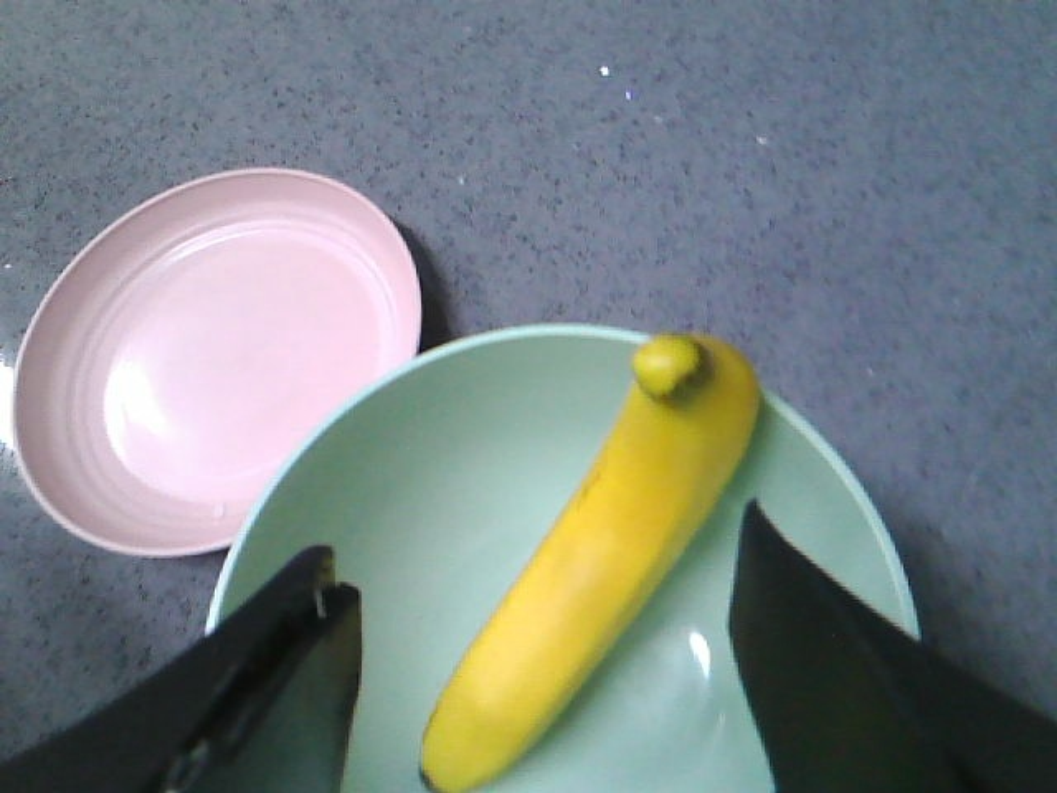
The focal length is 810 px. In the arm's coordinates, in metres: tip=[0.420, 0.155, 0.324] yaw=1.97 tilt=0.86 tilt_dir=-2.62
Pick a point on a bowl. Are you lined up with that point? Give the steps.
Bowl: at (251, 296)
Going straight down, the gripper lands at: (627, 730)
Error right in the picture ≈ -0.169 m
Error up in the picture ≈ 0.202 m
Picture right, in the arm's axes = (cos(yaw), sin(yaw)) = (cos(1.97), sin(1.97)) = (-0.389, 0.921)
Picture up, in the arm's axes = (-sin(yaw), cos(yaw)) = (-0.921, -0.389)
Move = error right · picture right + error up · picture up = -0.169 · (-0.389, 0.921) + 0.202 · (-0.921, -0.389) = (-0.120, -0.234) m
Target = tip + move = (0.420, 0.155) + (-0.120, -0.234) = (0.300, -0.079) m
Distance to move = √((-0.120)² + (-0.234)²) = 0.263 m
Lined up (within 0.02 m)? 0.263 ≥ 0.02, so no
